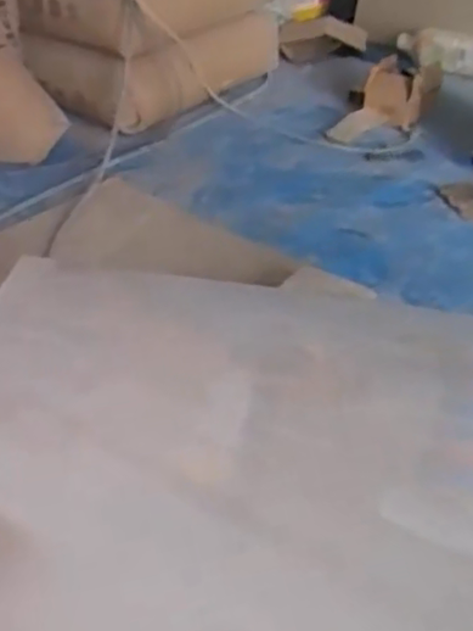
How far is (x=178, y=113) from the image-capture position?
133.6 centimetres

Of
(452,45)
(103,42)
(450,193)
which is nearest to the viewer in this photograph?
(450,193)

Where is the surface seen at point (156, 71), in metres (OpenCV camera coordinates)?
(-0.136, -0.408, 1.269)

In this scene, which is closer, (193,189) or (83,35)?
(193,189)

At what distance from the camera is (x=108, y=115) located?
130.8 centimetres

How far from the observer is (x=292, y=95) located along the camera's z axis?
141.9 centimetres

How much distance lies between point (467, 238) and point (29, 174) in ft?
2.207

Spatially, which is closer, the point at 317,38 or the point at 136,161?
the point at 136,161

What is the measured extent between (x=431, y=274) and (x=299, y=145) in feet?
1.331

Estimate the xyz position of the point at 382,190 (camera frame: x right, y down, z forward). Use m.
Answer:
(0.219, -0.185, 1.126)

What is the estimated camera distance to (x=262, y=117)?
1.337m

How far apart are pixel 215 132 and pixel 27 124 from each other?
315 mm

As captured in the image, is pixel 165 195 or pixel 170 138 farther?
pixel 170 138

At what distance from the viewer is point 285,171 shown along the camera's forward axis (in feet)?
3.868

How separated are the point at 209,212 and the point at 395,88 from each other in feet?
1.447

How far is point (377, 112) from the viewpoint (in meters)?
1.305

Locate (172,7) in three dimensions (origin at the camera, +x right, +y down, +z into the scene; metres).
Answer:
(-0.112, -0.526, 1.307)

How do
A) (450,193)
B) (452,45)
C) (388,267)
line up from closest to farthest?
1. (388,267)
2. (450,193)
3. (452,45)

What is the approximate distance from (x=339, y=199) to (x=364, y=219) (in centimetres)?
6.5

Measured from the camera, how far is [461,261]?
0.976 metres

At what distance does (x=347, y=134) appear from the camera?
126.7 cm

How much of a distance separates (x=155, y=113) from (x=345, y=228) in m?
0.456

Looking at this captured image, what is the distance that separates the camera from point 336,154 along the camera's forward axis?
4.025ft
